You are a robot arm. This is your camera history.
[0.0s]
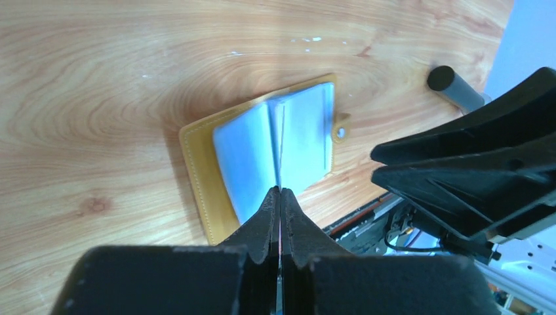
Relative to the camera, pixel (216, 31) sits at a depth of 17.4 centimeters.
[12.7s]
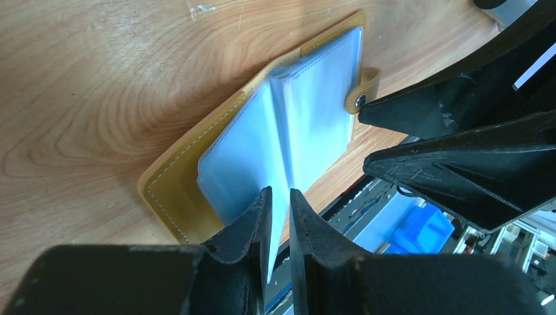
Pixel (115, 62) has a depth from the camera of 8.8 centimeters.
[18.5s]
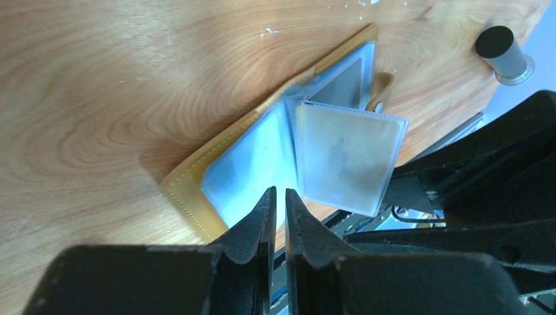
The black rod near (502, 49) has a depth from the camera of 31.8 centimeters.
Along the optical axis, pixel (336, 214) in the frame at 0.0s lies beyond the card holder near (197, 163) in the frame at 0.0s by 17.3 centimeters.
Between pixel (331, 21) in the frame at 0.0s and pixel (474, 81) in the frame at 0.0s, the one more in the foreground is pixel (331, 21) in the frame at 0.0s.
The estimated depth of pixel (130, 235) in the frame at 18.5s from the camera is 13.6 centimeters.
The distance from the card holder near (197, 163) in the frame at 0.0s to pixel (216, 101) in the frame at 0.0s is 4.4 centimeters.
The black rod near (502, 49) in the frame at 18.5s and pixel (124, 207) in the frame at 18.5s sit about 40.1 centimeters from each other.
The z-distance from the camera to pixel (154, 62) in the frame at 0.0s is 15.6 centimeters.
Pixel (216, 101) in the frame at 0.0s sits 19.0 centimeters from the camera.
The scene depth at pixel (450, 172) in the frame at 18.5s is 16.6 centimeters.
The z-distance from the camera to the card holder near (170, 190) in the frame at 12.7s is 11.8 centimeters.
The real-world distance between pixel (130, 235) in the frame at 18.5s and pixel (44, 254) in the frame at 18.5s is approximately 3.2 centimeters.
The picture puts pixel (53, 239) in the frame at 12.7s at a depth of 10.1 centimeters.
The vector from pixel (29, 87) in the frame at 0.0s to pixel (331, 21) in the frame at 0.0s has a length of 20.8 centimeters.
